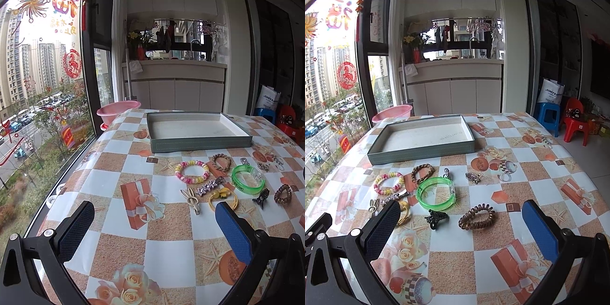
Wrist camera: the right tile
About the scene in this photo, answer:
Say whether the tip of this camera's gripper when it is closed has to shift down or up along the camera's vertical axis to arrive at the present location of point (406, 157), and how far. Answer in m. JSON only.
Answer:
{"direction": "up", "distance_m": 0.033}

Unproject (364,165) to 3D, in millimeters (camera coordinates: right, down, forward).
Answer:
(-264, 34, 349)

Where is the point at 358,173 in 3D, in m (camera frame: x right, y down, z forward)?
(-0.267, 0.054, 0.318)

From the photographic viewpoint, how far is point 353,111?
0.965m

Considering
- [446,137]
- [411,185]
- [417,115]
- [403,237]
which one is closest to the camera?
[403,237]

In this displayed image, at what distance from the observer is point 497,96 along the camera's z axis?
1547 mm

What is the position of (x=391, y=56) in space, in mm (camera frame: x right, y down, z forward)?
(-756, -1110, 1253)

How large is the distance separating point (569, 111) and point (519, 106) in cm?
81.6

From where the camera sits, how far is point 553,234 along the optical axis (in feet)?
0.189

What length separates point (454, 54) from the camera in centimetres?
176.0

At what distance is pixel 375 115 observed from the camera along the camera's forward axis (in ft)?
3.904

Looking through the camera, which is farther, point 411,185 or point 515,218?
point 411,185

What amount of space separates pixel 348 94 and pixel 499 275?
1370 millimetres

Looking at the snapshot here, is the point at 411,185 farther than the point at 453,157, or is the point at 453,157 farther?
the point at 453,157

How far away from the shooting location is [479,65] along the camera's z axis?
135.3cm

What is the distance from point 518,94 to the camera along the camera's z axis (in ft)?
4.584

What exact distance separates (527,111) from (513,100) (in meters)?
0.220

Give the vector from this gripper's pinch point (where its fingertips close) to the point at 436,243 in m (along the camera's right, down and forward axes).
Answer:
(-0.036, 0.091, 0.054)

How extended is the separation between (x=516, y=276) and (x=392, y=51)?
6.231 ft

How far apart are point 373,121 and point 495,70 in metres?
1.332

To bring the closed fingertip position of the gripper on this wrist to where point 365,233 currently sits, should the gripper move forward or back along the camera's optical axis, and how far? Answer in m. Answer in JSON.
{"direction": "back", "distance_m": 0.065}

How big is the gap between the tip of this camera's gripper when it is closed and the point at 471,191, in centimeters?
14.5

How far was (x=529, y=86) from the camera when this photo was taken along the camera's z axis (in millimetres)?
1332

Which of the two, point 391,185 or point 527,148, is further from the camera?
point 527,148

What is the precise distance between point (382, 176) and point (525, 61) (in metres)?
1.598

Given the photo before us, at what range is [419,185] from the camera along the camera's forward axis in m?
0.268

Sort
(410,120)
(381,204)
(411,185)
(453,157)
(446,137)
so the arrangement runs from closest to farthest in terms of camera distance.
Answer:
(381,204) → (411,185) → (453,157) → (446,137) → (410,120)
